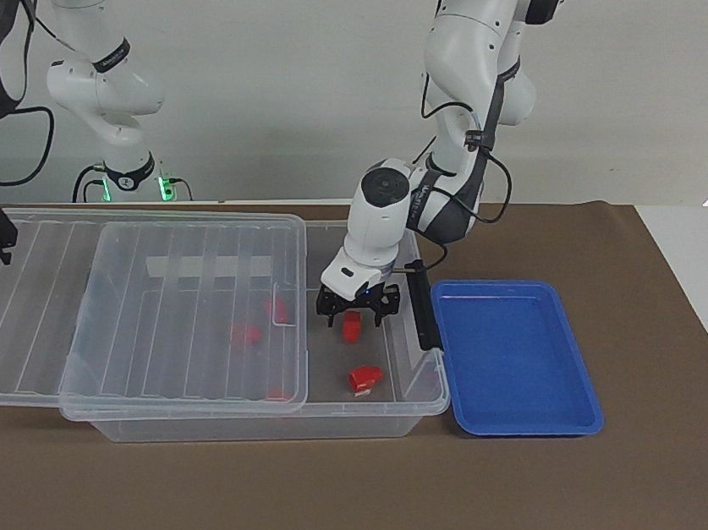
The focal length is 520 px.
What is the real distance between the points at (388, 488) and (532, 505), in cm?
23.3
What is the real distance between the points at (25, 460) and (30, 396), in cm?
20.5
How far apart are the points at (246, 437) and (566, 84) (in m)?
1.60
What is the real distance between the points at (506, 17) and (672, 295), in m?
0.74
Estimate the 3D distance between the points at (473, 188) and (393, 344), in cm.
36.0
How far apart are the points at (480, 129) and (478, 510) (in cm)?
60.0
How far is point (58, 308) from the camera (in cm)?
84.4
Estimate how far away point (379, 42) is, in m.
1.57
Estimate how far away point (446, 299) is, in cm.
107.4
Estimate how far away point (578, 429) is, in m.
0.91
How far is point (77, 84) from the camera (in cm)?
108.3
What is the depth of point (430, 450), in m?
0.90
